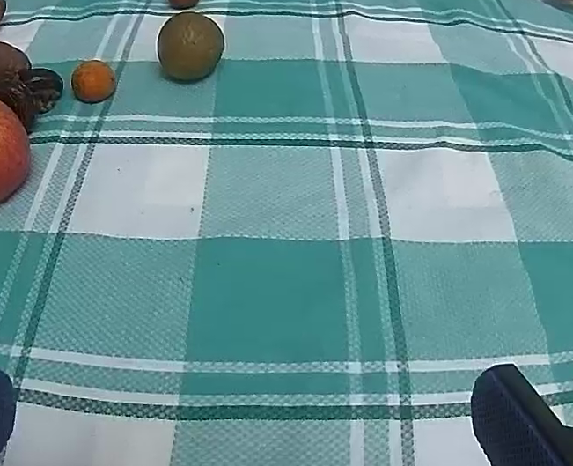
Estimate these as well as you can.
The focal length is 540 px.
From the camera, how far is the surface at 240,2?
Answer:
Somewhere near 464 mm.
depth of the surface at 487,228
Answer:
About 298 mm.
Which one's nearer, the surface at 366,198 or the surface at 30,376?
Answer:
The surface at 30,376 is in front.
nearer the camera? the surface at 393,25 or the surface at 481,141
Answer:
I'd say the surface at 481,141.
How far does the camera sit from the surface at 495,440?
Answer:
It's roughly 102 mm from the lens.
